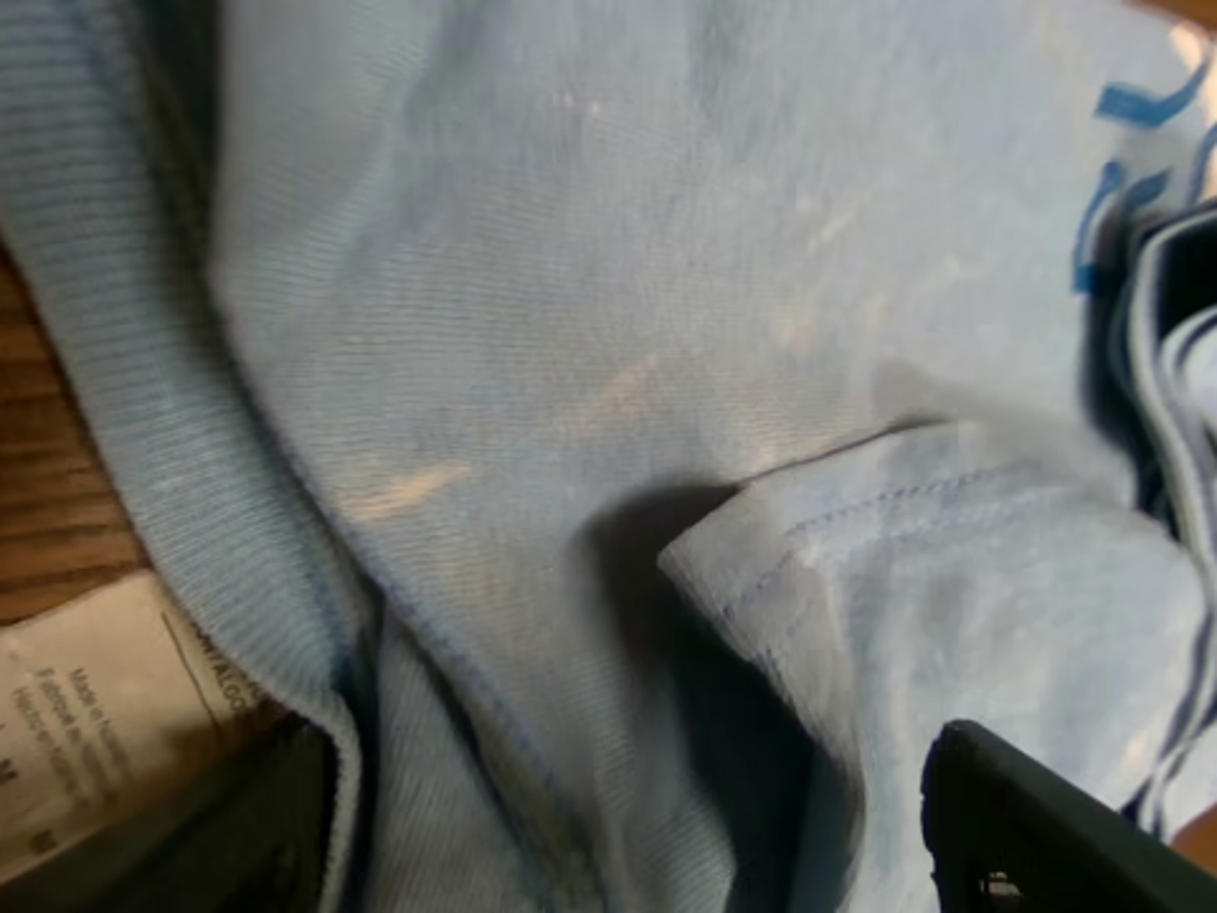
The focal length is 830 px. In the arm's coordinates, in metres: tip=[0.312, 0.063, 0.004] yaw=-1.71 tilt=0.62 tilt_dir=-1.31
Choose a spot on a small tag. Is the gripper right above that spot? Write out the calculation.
Small tag: pixel (51, 724)
Spot straight below the gripper: (590, 716)
Offset right in the picture ≈ -0.054 m
Offset up in the picture ≈ 0.011 m
Picture right, in the arm's axes = (cos(yaw), sin(yaw)) = (cos(-1.71), sin(-1.71)) = (-0.139, -0.990)
Picture up, in the arm's axes = (-sin(yaw), cos(yaw)) = (0.990, -0.139)
Move = offset right × picture right + offset up × picture up = -0.054 × (-0.139, -0.990) + 0.011 × (0.990, -0.139) = (0.018, 0.052) m
Target = tip + move = (0.312, 0.063) + (0.018, 0.052) = (0.330, 0.115) m
Distance to move = √(0.018² + 0.052²) = 0.055 m
Lined up (within 0.02 m)? 0.055 ≥ 0.02, so no
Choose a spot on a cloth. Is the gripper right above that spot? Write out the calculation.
Cloth: pixel (642, 244)
Spot straight below the gripper: (590, 716)
Offset right in the picture ≈ 0.014 m
Offset up in the picture ≈ 0.058 m
Picture right, in the arm's axes = (cos(yaw), sin(yaw)) = (cos(-1.71), sin(-1.71)) = (-0.139, -0.990)
Picture up, in the arm's axes = (-sin(yaw), cos(yaw)) = (0.990, -0.139)
Move = offset right × picture right + offset up × picture up = 0.014 × (-0.139, -0.990) + 0.058 × (0.990, -0.139) = (0.055, -0.022) m
Target = tip + move = (0.312, 0.063) + (0.055, -0.022) = (0.367, 0.041) m
Distance to move = √(0.055² + (-0.022)²) = 0.059 m
Lined up (within 0.02 m)? 0.059 ≥ 0.02, so no
